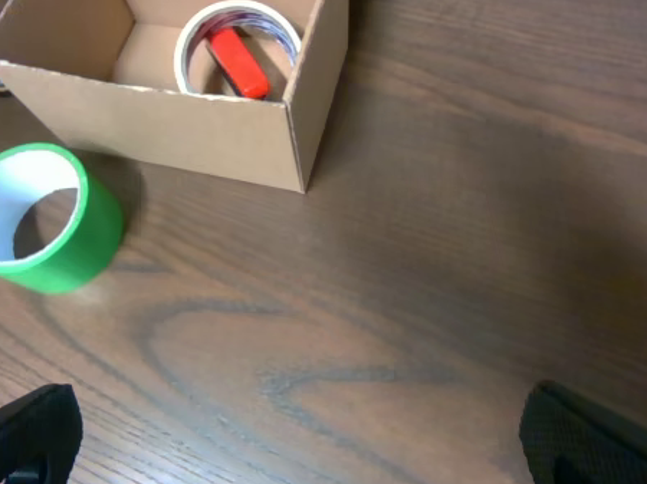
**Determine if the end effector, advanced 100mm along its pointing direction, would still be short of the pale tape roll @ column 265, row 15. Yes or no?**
Yes

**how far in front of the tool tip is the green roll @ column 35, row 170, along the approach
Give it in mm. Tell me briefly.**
Roughly 239mm ahead of the tips.

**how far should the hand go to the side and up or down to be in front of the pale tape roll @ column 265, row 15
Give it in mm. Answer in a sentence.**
Correction is 25mm to the left and 84mm up.

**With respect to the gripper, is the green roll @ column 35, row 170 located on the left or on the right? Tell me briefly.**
Left for the green roll @ column 35, row 170.

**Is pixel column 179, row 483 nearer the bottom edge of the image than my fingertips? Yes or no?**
Yes.

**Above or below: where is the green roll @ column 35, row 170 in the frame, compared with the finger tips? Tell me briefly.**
The green roll @ column 35, row 170 appears above the finger tips in the frame.

